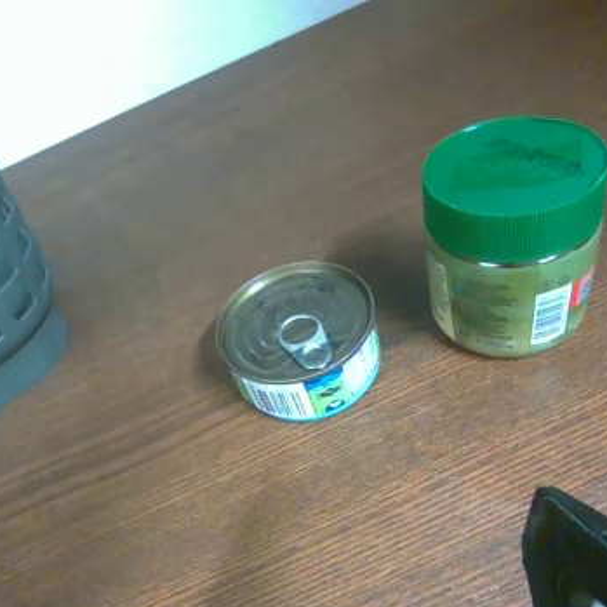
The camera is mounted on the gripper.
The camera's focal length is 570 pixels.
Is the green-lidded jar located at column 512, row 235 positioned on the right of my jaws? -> Yep.
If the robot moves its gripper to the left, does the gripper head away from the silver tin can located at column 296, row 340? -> Yep.
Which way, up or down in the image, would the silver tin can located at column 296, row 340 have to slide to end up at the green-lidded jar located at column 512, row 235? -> Up.
